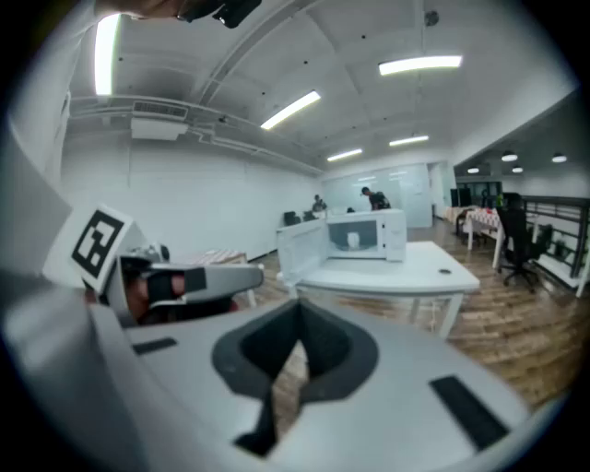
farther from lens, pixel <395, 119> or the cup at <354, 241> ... pixel <395, 119>
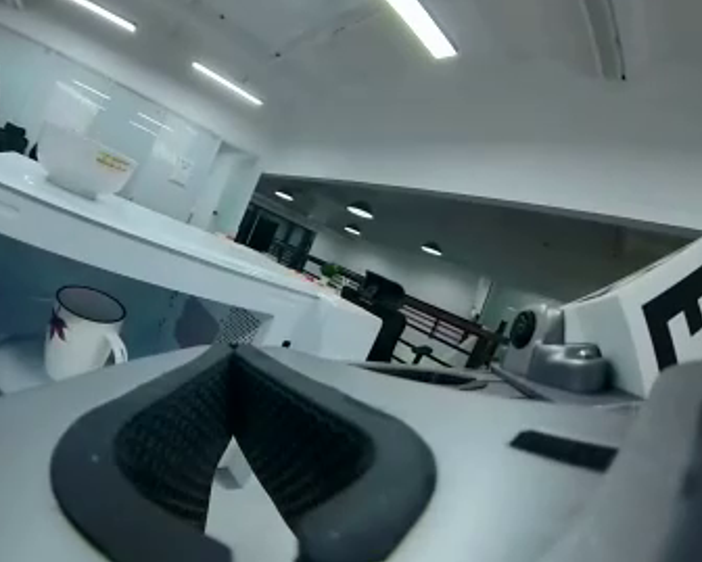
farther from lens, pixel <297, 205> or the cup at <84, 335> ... pixel <297, 205>
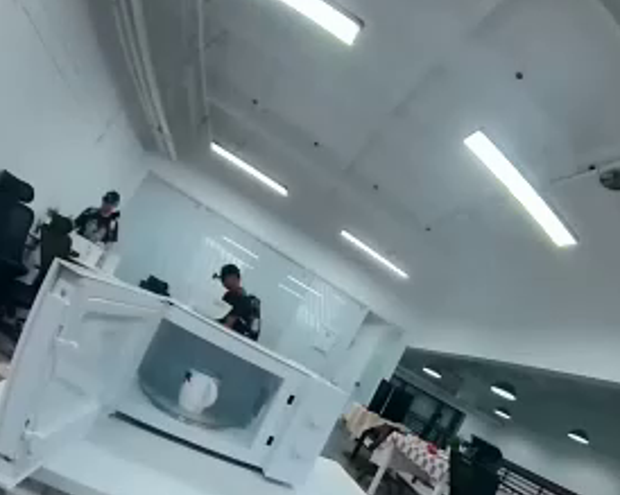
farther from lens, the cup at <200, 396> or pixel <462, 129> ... pixel <462, 129>
